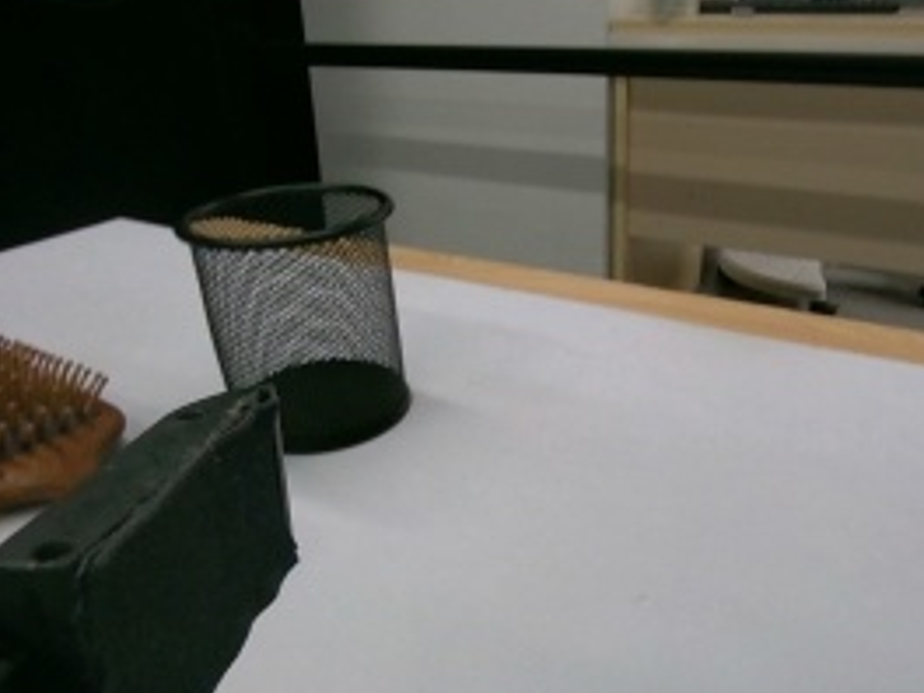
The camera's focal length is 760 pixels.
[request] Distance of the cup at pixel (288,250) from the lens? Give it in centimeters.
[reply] Maybe 29.2cm.
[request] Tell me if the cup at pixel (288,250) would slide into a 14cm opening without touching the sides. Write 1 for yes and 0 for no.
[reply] 1
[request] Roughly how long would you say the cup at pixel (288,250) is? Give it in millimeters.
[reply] I'd guess 124mm.
